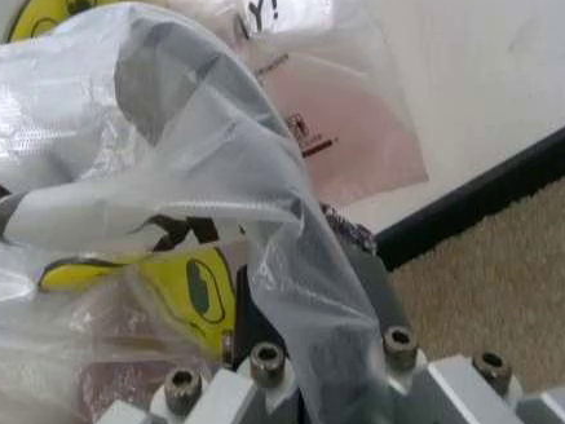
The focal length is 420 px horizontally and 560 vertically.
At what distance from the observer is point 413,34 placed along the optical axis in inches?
15.67

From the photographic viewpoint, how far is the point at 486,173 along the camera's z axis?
48.6cm

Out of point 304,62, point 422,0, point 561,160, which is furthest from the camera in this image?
point 561,160

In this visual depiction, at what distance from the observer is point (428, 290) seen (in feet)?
1.640

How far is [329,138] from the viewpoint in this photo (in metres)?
0.285

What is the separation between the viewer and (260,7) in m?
0.257

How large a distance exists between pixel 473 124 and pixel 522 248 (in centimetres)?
12.0

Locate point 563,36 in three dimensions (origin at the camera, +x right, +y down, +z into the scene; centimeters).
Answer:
(26.5, -12.4, 42.2)

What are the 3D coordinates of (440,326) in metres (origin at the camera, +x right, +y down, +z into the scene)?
(0.174, 0.096, 0.473)

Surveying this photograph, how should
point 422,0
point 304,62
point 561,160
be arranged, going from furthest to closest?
1. point 561,160
2. point 422,0
3. point 304,62

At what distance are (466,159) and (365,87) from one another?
0.867 feet

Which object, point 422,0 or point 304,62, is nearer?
point 304,62

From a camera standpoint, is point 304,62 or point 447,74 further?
point 447,74

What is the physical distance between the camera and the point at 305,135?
29.0 cm

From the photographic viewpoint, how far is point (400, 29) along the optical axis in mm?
393

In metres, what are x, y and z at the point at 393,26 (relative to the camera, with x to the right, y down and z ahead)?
(0.098, -0.124, 0.391)

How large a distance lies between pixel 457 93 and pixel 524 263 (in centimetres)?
15.9

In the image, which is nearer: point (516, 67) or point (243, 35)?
point (243, 35)

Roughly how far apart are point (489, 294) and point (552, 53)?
0.619 ft

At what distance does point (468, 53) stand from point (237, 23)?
25.3 centimetres

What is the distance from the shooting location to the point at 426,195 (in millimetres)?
492

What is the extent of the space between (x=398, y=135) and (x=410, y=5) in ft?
0.535

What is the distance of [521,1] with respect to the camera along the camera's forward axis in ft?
1.310
